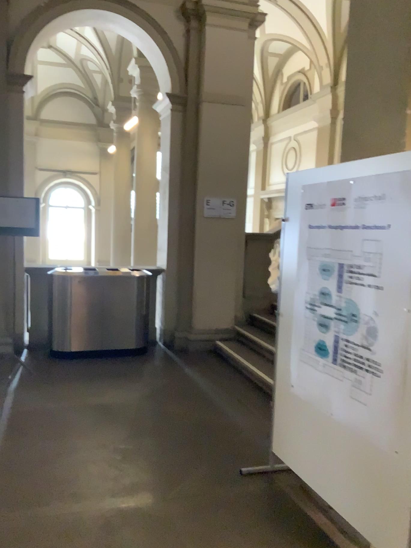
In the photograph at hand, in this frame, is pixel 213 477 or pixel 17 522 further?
pixel 213 477

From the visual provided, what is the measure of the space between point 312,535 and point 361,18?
2772mm

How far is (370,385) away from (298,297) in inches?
30.8

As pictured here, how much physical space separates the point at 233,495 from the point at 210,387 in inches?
74.0

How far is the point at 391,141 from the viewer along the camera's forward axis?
7.78ft

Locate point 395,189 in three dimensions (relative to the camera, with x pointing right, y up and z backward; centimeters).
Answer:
(83, 37, -211)

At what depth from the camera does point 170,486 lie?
2.92 metres

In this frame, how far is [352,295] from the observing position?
2.38 metres

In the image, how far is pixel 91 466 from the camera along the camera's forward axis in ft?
10.2

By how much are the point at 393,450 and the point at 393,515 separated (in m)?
0.28

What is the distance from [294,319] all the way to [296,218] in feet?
2.02

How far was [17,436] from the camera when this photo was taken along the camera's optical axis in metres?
3.50

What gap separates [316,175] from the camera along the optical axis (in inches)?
106

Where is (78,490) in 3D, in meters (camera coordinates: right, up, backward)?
(-0.75, -1.28, -2.84)

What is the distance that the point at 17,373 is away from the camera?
4.78 meters

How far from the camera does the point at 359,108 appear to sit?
8.64 feet

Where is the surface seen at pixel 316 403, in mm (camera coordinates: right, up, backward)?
(619, -718, -2687)

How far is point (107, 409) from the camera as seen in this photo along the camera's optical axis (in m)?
4.05

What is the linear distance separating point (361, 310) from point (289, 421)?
40.7 inches

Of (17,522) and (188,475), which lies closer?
(17,522)
